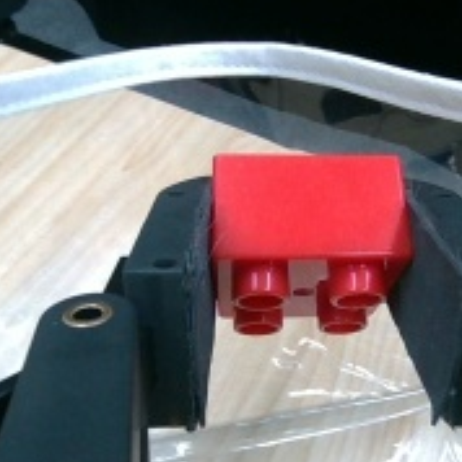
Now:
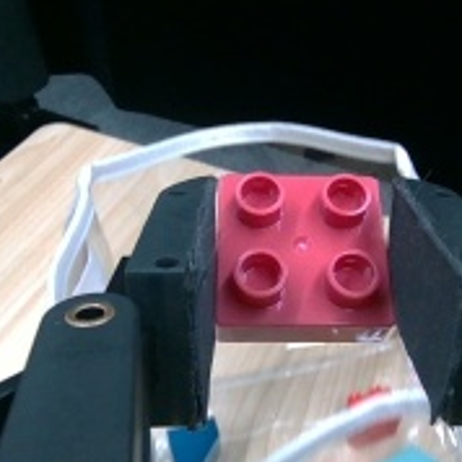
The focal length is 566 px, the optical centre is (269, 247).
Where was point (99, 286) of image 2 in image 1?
out of view
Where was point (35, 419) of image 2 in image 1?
on the gripper
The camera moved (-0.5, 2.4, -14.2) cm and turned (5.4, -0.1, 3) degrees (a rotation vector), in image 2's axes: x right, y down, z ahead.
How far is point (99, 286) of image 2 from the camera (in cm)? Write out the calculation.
In image 1: out of view, so can't triangulate
Depth by eye ≈ 27.4 cm
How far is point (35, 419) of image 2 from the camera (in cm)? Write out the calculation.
In image 1: it moves with the camera, so can't triangulate
Depth by eye ≈ 5.7 cm
